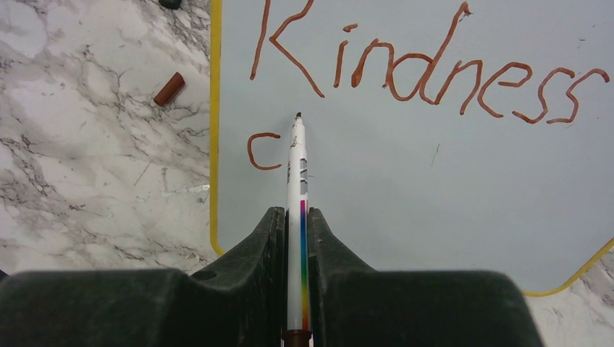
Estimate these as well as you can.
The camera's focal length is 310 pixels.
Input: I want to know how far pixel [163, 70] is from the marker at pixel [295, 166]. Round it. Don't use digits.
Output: twenty-eight centimetres
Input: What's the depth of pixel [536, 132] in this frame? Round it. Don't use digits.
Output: twenty-one centimetres
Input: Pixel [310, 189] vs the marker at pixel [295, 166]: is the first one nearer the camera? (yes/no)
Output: no
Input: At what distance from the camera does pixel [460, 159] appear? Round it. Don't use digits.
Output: twenty-two centimetres
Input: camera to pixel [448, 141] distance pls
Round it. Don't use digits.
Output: twenty-two centimetres
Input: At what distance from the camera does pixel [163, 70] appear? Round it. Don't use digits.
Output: thirty-six centimetres
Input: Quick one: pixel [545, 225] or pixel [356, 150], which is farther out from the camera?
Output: pixel [545, 225]
